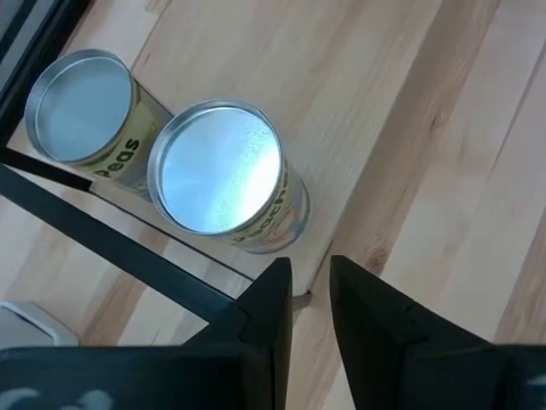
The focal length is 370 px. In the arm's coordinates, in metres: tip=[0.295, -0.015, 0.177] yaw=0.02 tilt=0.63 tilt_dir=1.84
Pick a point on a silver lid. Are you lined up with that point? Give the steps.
Silver lid: pixel (215, 163)
Going straight down, the gripper lands at: (333, 294)
Error right in the picture ≈ -0.049 m
Error up in the picture ≈ 0.057 m
Picture right, in the arm's axes = (cos(yaw), sin(yaw)) = (cos(0.02), sin(0.02)) = (1.000, 0.020)
Picture up, in the arm's axes = (-sin(yaw), cos(yaw)) = (-0.020, 1.000)
Move = error right × picture right + error up × picture up = -0.049 × (1.000, 0.020) + 0.057 × (-0.020, 1.000) = (-0.050, 0.056) m
Target = tip + move = (0.295, -0.015) + (-0.050, 0.056) = (0.245, 0.041) m
Distance to move = √((-0.050)² + 0.056²) = 0.075 m
Lined up (within 0.02 m)? 0.075 ≥ 0.02, so no
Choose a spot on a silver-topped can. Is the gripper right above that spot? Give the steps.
Silver-topped can: pixel (96, 119)
Going straight down, the gripper lands at: (333, 294)
Error right in the picture ≈ -0.118 m
Error up in the picture ≈ 0.088 m
Picture right, in the arm's axes = (cos(yaw), sin(yaw)) = (cos(0.02), sin(0.02)) = (1.000, 0.020)
Picture up, in the arm's axes = (-sin(yaw), cos(yaw)) = (-0.020, 1.000)
Move = error right × picture right + error up × picture up = -0.118 × (1.000, 0.020) + 0.088 × (-0.020, 1.000) = (-0.120, 0.086) m
Target = tip + move = (0.295, -0.015) + (-0.120, 0.086) = (0.175, 0.071) m
Distance to move = √((-0.120)² + 0.086²) = 0.148 m
Lined up (within 0.02 m)? 0.148 ≥ 0.02, so no
